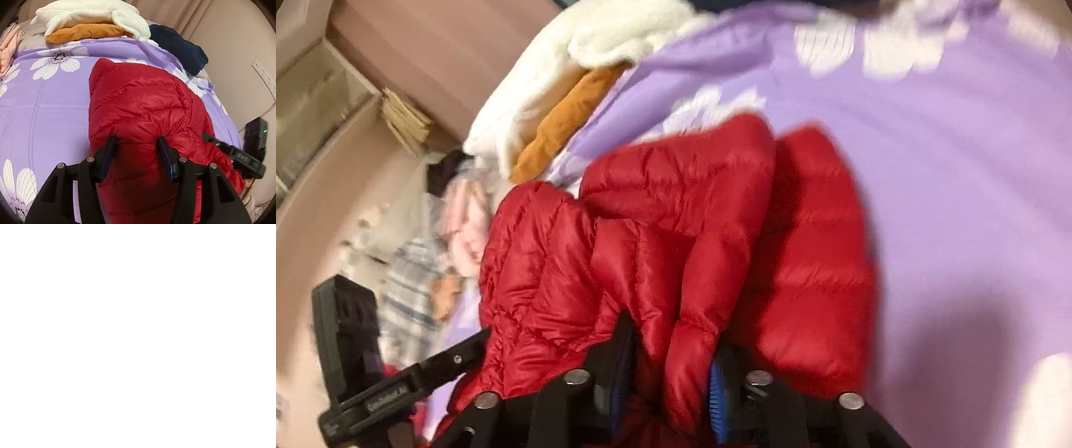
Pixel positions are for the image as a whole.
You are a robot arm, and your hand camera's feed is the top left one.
Work out which of the orange garment located at (86, 32) and the purple floral sheet located at (51, 107) is closer to the camera.
(a) the purple floral sheet
(b) the orange garment
(a)
Could you estimate how far the red puffer jacket located at (146, 110) is from the camera?
(a) 11 cm
(b) 6 cm
(a)
What's the distance to the point at (151, 160) from the camera position?
(a) 4 cm
(b) 9 cm
(b)
At what distance from the camera does the navy garment located at (181, 46) appear?
(a) 38 cm
(b) 112 cm
(c) 22 cm
(d) 66 cm
(a)
how far away is the red puffer jacket located at (146, 110) from the purple floral sheet located at (51, 107)
(a) 22 cm
(b) 43 cm
(a)
Please determine whether the point at (67, 76) is closer to the camera than the point at (197, 60).
(a) Yes
(b) No
(a)
Estimate how far from the lens the point at (52, 136) is.
(a) 15 cm
(b) 9 cm
(a)
Estimate how far from the lens the point at (139, 89) is.
(a) 17 cm
(b) 12 cm
(b)
